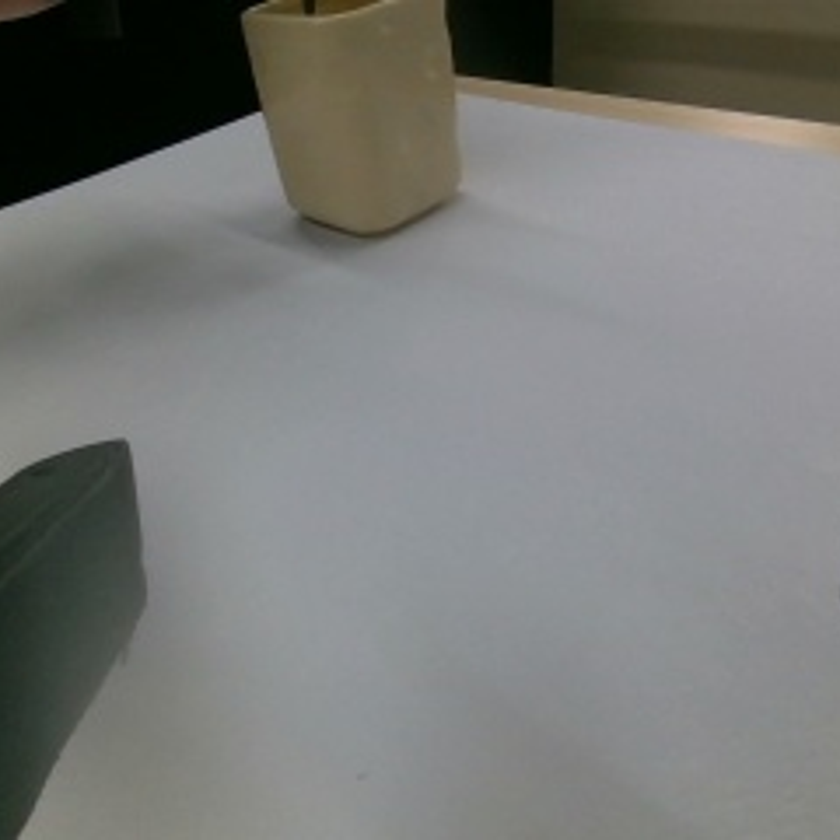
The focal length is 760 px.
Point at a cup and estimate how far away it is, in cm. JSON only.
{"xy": [351, 57], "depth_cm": 34.6}
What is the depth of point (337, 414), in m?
0.29
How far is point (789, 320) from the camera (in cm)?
29.5
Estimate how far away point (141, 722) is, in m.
0.20
